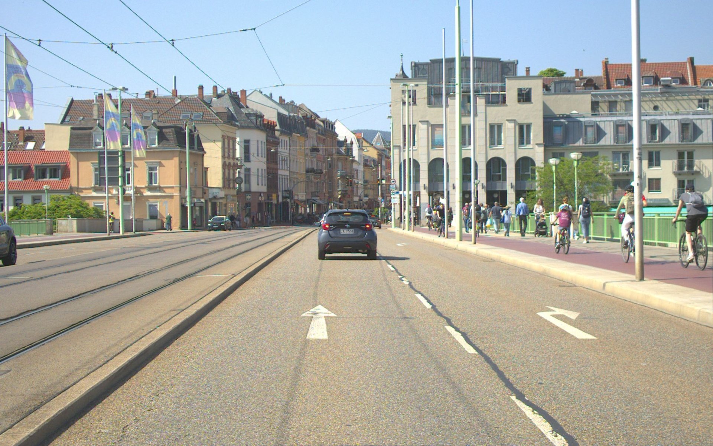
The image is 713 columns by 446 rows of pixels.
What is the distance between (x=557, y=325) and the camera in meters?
16.3

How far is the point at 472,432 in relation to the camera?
339 inches

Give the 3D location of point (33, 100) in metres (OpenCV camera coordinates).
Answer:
(-15.31, -5.57, 60.73)

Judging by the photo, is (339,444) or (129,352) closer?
(339,444)

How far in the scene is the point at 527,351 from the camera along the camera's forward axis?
13.3m

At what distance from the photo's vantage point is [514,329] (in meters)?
15.9

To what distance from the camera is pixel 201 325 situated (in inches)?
623

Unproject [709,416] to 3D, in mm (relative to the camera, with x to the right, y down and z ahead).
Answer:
(2583, 1424, 9243)

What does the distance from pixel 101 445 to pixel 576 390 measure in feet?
13.9

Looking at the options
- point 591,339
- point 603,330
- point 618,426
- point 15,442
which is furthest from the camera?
point 603,330

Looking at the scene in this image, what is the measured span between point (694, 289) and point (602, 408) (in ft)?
35.6

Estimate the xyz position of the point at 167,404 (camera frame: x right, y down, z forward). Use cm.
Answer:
(-143, 141, 973)

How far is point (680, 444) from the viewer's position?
26.9 feet

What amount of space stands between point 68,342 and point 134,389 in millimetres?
3186

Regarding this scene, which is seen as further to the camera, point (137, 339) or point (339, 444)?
point (137, 339)

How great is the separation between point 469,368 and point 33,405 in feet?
14.5

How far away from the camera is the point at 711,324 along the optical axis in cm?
1621

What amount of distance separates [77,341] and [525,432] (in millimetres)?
6272

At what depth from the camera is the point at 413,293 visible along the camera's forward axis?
21756 millimetres

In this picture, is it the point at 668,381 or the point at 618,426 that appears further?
the point at 668,381

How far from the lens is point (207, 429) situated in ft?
28.4

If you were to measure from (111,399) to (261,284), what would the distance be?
14.4 metres

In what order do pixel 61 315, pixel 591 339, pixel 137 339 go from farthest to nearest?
pixel 61 315 > pixel 591 339 > pixel 137 339
